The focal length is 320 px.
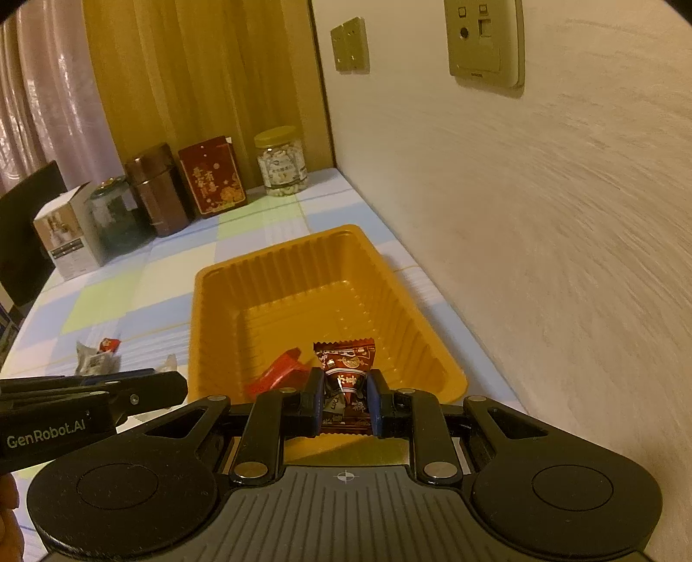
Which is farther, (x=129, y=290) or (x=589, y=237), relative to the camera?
(x=129, y=290)

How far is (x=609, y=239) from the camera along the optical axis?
132 mm

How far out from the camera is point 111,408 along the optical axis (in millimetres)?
148

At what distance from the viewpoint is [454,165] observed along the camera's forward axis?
27.1 centimetres

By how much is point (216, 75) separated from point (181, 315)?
20.49 inches

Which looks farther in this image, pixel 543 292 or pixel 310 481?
pixel 543 292

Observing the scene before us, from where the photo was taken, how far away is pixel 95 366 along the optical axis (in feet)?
1.08

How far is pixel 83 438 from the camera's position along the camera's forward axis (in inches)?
5.18

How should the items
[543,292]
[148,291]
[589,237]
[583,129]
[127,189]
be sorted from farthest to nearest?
[127,189]
[148,291]
[543,292]
[589,237]
[583,129]

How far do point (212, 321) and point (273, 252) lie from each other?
11.3 centimetres

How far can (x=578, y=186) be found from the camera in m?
0.14

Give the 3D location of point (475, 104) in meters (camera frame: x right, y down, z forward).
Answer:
(0.103, -0.154, 0.206)

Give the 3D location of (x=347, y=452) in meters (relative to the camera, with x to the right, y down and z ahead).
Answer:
(0.003, 0.128, 0.250)

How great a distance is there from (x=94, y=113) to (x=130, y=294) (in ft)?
4.34

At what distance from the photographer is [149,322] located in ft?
1.40

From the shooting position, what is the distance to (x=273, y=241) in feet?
1.75

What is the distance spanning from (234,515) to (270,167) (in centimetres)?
67.0

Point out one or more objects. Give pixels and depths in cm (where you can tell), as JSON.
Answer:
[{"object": "white carton", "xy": [64, 242]}, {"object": "orange plastic tray", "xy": [276, 277], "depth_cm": 40.1}, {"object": "dark red snack packet", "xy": [346, 366], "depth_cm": 14.3}]
